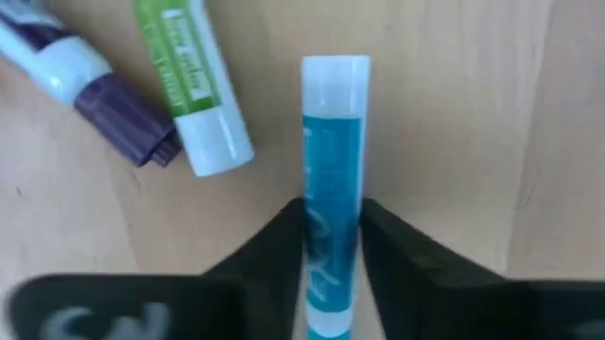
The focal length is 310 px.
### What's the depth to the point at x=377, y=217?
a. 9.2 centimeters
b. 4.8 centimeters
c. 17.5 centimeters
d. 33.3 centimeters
a. 9.2 centimeters

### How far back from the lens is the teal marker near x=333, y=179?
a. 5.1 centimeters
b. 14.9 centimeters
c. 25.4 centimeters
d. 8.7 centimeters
d. 8.7 centimeters

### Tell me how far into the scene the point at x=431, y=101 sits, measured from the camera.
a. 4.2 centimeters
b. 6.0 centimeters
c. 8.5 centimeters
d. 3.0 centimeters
c. 8.5 centimeters

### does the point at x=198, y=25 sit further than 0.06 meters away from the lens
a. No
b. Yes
b. Yes

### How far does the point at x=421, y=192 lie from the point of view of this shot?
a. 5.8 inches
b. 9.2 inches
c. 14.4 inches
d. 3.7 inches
d. 3.7 inches

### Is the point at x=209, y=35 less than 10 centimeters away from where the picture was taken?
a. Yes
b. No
a. Yes

